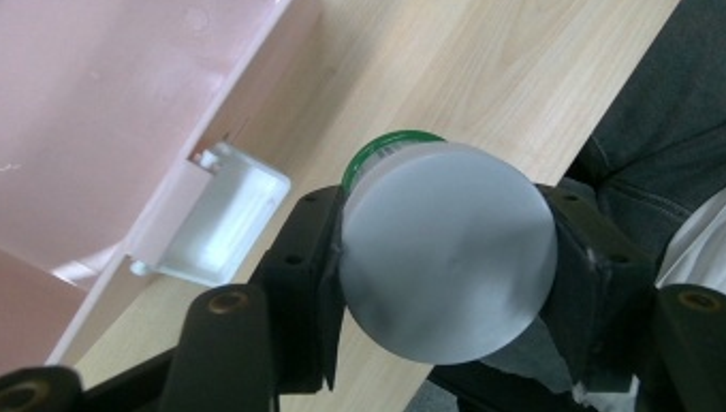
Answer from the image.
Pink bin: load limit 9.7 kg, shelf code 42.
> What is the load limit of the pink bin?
The load limit of the pink bin is 9.7 kg.
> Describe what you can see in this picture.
Black gripper fingers hold a round container with a pale lid and a green rim above a light wooden table, with a pink plastic bin on the left and someone in dark clothing on the right.
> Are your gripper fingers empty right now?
No, they aren't.
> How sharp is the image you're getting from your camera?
The image is a little soft and grainy rather than crisp.
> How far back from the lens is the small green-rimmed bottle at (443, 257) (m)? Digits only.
0.087
